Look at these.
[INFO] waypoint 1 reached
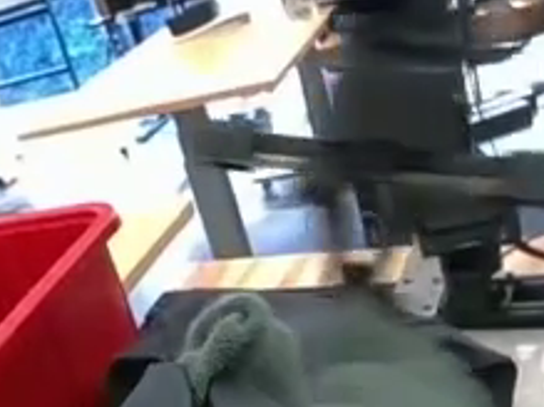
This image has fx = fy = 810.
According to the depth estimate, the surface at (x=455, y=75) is 0.413 m from the camera.
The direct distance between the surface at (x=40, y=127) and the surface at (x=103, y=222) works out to 1.435 m.
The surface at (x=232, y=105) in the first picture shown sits 1.905 m from the camera.
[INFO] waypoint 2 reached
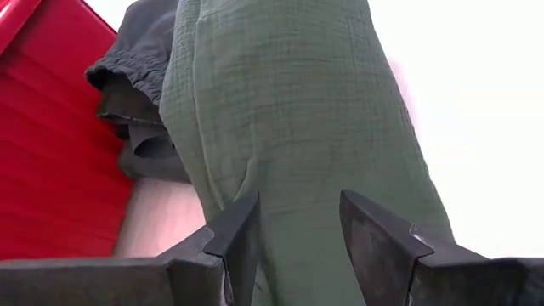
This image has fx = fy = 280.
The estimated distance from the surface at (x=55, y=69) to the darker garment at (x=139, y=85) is 0.136 m.
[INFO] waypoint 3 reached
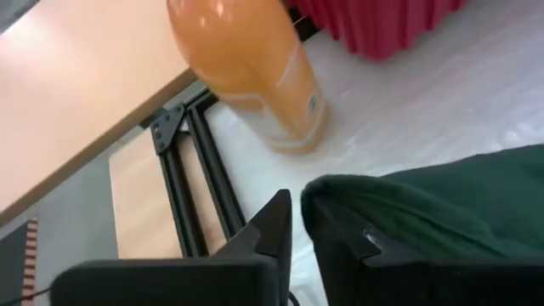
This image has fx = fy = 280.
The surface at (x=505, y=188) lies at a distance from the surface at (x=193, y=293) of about 0.246 m.
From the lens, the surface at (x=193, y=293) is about 0.036 m away.
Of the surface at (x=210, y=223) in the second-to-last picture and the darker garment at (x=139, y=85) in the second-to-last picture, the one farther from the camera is the darker garment at (x=139, y=85) in the second-to-last picture.
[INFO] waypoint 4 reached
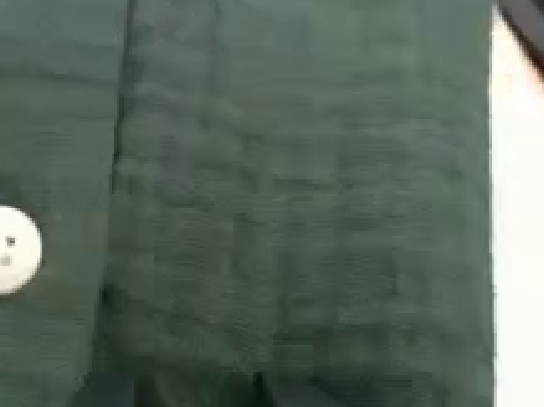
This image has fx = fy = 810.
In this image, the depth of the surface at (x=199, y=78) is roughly 0.147 m.
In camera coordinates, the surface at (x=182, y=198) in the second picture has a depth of 0.361 m.
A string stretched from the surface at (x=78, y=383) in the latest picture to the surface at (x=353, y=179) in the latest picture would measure 0.058 m.
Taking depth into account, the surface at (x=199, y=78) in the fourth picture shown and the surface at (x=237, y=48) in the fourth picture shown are 0.010 m apart.
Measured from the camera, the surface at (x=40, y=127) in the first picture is 2.055 m away.
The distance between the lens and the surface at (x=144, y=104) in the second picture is 0.274 m.
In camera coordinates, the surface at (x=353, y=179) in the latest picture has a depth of 0.141 m.
